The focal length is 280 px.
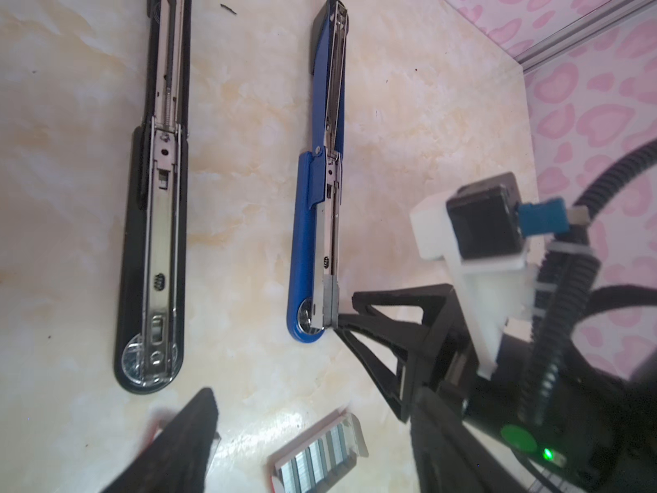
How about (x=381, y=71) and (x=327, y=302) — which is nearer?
(x=327, y=302)

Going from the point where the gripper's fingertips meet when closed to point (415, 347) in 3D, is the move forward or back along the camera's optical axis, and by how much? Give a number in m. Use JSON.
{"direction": "forward", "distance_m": 0.066}

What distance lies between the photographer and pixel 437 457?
0.259ft

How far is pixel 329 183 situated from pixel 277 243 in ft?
0.21

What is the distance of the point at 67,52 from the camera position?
0.15m

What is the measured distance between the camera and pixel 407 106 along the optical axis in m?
0.35

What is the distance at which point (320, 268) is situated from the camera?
0.22 metres

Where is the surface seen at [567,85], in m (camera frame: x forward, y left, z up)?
(0.594, -0.490, 0.309)

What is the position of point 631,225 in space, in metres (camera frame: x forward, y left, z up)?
(0.532, -0.547, 0.036)

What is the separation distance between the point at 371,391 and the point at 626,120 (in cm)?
66.3

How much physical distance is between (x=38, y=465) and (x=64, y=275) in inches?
3.55

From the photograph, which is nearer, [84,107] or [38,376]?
[38,376]

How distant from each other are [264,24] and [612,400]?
32.6 centimetres

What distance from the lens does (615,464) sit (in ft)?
0.42

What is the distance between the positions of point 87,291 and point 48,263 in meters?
0.02

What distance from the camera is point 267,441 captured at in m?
0.20

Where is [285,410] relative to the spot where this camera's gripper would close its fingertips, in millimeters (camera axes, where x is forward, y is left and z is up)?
(121, 28, -70)

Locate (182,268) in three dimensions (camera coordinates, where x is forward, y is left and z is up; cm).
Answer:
(17.7, 9.6, -1.4)

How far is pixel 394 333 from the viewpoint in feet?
0.57

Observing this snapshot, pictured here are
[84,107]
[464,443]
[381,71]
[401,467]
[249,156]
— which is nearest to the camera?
[464,443]

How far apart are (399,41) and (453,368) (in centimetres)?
36.5

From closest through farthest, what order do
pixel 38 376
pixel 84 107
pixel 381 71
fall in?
1. pixel 38 376
2. pixel 84 107
3. pixel 381 71

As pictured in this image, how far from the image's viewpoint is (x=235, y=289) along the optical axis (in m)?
0.20

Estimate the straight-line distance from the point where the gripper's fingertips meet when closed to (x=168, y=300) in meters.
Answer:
0.10

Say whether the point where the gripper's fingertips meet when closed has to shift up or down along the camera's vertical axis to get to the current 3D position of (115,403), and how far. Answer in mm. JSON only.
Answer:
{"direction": "down", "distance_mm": 35}

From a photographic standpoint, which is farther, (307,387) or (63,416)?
(307,387)

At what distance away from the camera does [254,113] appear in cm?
22.4
